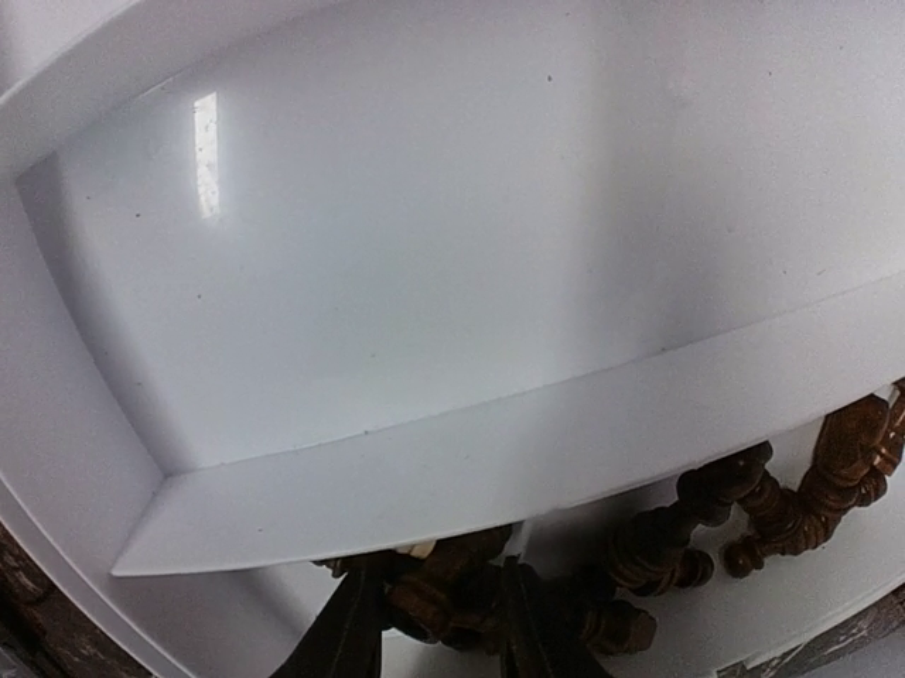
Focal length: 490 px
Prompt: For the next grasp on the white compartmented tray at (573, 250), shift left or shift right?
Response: right

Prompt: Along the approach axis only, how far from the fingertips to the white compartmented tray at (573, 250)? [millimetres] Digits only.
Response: 19

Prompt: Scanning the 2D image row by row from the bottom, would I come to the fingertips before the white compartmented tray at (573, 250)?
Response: yes

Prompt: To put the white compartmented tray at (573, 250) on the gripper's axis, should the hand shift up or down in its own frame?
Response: up

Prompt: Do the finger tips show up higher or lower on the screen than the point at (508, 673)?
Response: higher

